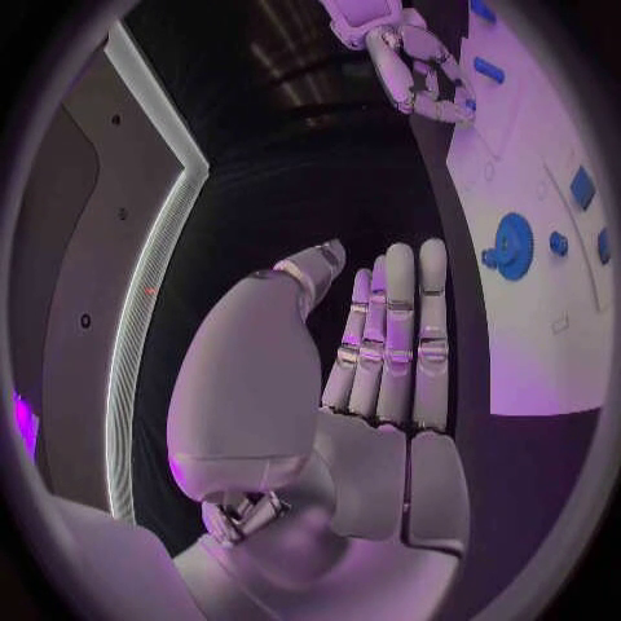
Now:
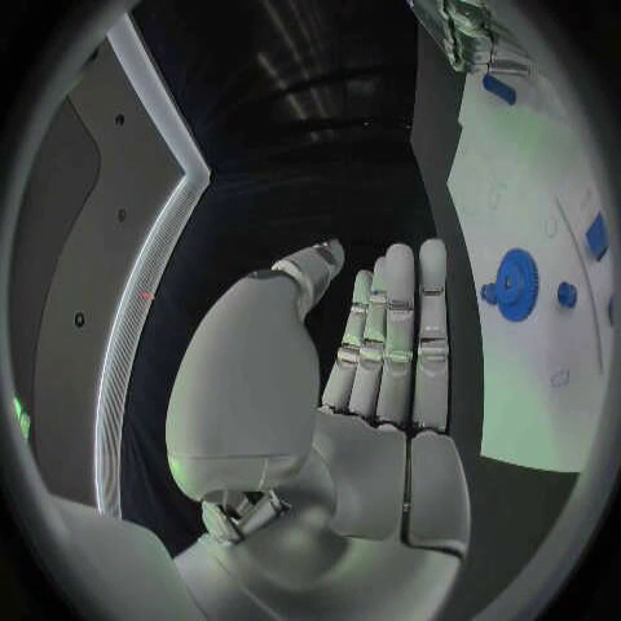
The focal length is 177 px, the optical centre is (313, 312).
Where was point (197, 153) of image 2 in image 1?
[194, 147]
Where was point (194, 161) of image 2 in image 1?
[192, 155]
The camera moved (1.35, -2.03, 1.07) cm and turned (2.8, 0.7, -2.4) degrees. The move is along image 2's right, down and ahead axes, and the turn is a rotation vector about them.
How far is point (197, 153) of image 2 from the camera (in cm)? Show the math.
Match in image 1: (194, 147)
Lens distortion: too large to triangulate
Depth by eye: about 98.6 cm
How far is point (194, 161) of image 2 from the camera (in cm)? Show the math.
Match in image 1: (192, 155)
Lens distortion: too large to triangulate
Depth by eye: about 100.6 cm
